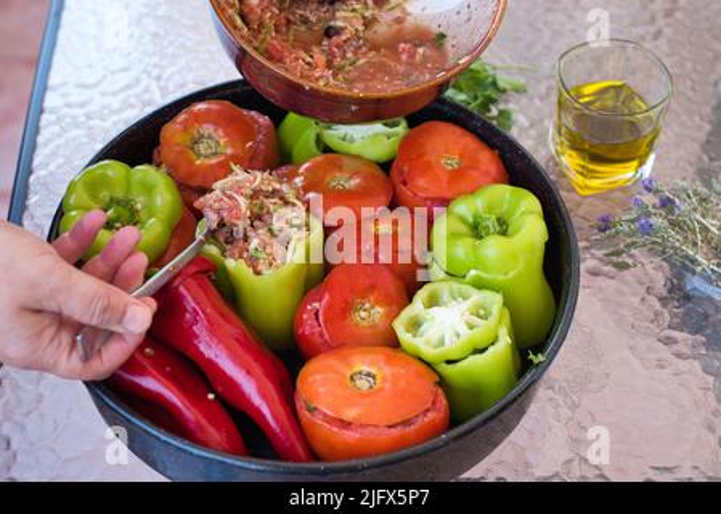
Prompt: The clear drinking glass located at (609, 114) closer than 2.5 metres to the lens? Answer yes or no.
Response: Yes.

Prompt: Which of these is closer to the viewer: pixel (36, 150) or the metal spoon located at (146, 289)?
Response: The metal spoon located at (146, 289).

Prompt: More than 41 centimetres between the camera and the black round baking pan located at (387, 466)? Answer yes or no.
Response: Yes.

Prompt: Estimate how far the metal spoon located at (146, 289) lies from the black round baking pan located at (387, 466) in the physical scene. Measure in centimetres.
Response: 18.7 centimetres.

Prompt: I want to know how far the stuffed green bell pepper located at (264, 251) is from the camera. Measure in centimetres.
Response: 103.2 centimetres.

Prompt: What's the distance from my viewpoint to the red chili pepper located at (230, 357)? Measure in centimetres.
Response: 99.8 centimetres.

